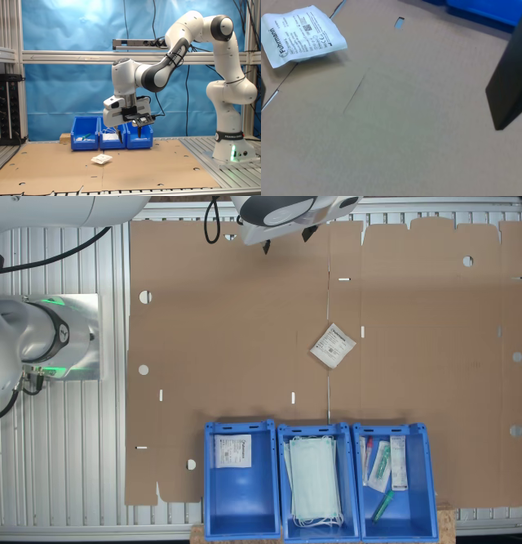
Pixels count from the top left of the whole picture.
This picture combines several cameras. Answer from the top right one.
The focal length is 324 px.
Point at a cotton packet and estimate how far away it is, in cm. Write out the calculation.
Position in the image: (298, 34)
Edges: (261, 43), (334, 24)
Apparent span = sqrt((334 - 261)**2 + (43 - 24)**2) = 75 px
True span ~ 8.3 cm
Depth = focal length * true span / apparent span = 324 * 8.3 / 75 = 35.9 cm
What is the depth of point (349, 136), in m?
0.315
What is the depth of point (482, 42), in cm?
45.1
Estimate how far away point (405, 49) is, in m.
0.414
